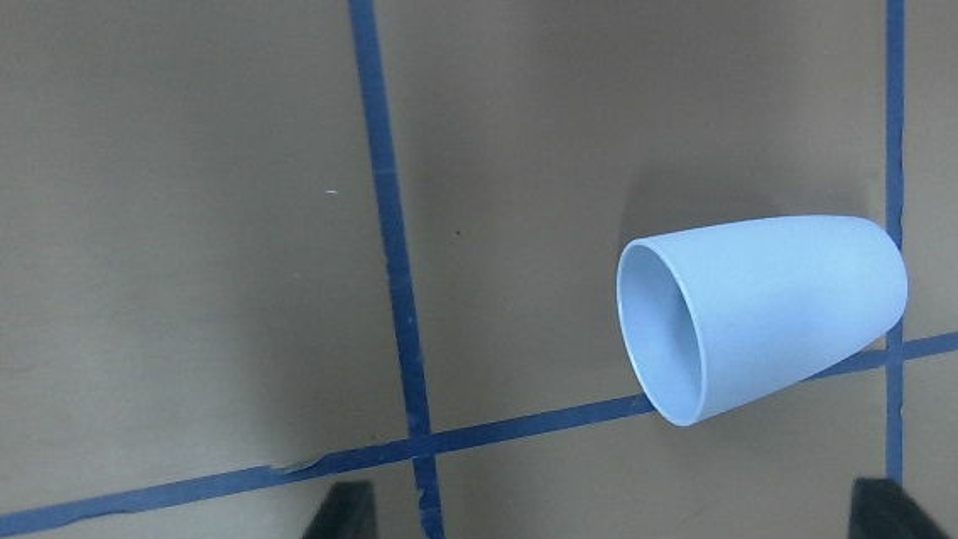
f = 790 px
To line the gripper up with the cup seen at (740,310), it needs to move 5.3 cm right.
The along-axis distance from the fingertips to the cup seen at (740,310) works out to 13.6 cm.
